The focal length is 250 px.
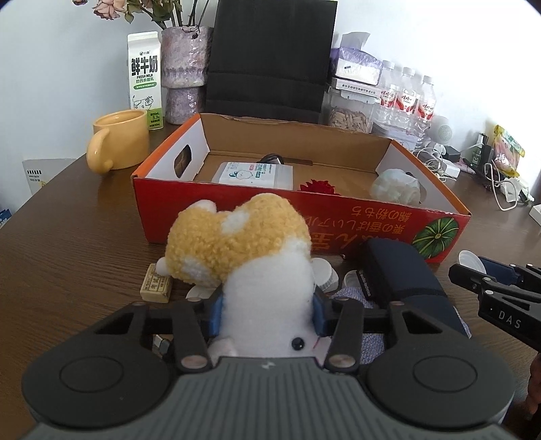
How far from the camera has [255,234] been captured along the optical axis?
137mm

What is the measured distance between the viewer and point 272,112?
0.515m

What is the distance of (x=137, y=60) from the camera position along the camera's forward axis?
39.0 cm

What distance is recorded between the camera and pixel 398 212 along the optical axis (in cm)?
19.8

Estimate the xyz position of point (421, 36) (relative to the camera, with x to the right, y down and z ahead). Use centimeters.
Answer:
(40.8, -50.8, 43.5)

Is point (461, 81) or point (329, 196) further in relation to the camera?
point (461, 81)

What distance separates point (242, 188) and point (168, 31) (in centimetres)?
48.5

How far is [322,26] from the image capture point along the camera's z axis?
0.386 metres

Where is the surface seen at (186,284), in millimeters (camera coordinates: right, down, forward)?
(-67, 47, 194)

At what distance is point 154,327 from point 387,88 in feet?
2.210

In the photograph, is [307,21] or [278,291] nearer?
[278,291]

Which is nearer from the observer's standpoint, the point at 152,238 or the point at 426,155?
the point at 152,238

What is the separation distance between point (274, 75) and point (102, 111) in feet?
1.836

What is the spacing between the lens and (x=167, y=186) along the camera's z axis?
0.183 metres

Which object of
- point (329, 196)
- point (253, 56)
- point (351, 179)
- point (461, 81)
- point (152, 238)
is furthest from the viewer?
point (461, 81)

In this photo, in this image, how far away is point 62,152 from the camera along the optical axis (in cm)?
69.2

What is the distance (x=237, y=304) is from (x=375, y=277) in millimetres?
111

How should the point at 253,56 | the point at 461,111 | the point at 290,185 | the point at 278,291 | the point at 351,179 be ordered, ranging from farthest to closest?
the point at 461,111, the point at 253,56, the point at 351,179, the point at 290,185, the point at 278,291

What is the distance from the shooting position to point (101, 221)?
0.797ft

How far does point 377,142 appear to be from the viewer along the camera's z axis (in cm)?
38.3

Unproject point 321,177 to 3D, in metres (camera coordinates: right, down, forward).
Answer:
(0.081, -0.075, 0.378)

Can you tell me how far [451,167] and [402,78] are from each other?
261 mm

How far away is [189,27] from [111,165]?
13.39 inches
